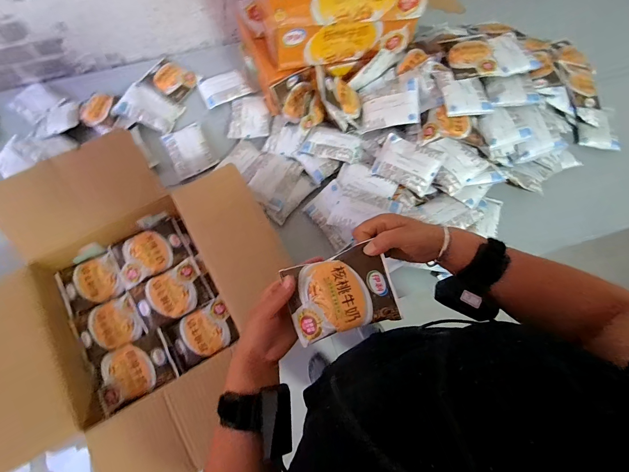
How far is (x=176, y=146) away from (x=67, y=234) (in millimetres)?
289

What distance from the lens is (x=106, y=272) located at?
61.4 cm

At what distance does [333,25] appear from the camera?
24.50 inches

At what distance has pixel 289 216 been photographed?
0.70 metres

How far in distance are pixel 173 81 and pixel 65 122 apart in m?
0.27

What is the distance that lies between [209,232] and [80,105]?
54.0 cm

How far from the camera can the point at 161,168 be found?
0.73 meters

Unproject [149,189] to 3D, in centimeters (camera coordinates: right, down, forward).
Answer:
(-32.5, -9.1, 61.6)

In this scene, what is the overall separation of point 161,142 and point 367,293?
0.64 m

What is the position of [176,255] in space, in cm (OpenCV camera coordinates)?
(-27.9, 3.8, 63.5)

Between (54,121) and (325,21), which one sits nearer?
(325,21)

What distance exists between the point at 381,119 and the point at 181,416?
679 millimetres

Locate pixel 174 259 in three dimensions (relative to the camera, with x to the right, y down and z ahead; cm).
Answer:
(-28.2, 4.6, 63.0)

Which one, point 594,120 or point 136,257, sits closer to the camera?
point 136,257

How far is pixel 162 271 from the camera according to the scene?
61.7 cm

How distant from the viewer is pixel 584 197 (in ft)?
5.43

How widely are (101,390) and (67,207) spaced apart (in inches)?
12.91

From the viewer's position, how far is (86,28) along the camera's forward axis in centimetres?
74.1

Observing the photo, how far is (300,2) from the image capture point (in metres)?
0.55

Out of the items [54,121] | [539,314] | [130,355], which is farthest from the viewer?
[54,121]

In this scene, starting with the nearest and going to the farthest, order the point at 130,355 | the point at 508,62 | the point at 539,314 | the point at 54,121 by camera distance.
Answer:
1. the point at 539,314
2. the point at 130,355
3. the point at 508,62
4. the point at 54,121

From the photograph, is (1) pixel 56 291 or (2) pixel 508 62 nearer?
(1) pixel 56 291

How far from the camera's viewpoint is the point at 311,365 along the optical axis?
1.28 meters
